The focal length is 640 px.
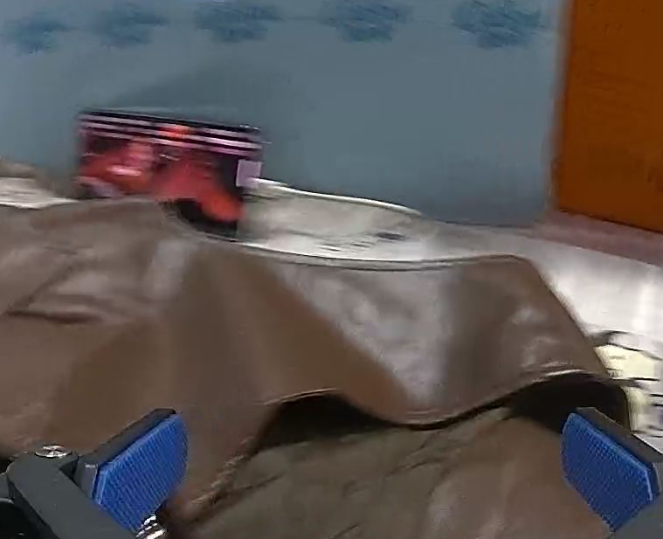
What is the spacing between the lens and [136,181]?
441mm

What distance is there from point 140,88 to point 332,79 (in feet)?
0.463

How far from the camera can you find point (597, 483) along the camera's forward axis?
0.103 meters

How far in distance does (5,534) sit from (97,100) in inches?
16.80

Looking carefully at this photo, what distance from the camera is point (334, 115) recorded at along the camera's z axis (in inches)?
16.75

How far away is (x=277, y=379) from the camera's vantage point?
0.243 metres

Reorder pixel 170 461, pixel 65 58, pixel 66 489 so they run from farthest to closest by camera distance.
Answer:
pixel 65 58 → pixel 170 461 → pixel 66 489

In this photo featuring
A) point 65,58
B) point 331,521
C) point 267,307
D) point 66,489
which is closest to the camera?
point 66,489

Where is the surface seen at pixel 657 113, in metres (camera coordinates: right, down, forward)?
(0.229, -0.111, 0.410)

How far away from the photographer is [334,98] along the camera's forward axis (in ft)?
1.381

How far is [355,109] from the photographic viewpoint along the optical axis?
0.421m

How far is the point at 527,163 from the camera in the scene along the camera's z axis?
1.370 ft

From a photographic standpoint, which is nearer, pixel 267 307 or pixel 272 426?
pixel 272 426

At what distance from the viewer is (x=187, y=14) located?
1.356 feet

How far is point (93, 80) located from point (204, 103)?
0.092 metres

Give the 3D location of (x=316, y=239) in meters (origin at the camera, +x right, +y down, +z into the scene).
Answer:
(-0.009, -0.019, 0.408)

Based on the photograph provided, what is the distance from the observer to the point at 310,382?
24.3 cm

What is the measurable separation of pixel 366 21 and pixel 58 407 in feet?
0.963

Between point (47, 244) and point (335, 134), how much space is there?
0.200 metres

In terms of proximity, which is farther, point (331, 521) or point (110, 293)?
point (110, 293)

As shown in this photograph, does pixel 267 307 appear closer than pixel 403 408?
No

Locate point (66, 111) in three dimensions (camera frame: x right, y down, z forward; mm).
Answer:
(-205, -120, 463)

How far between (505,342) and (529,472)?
6.5 cm
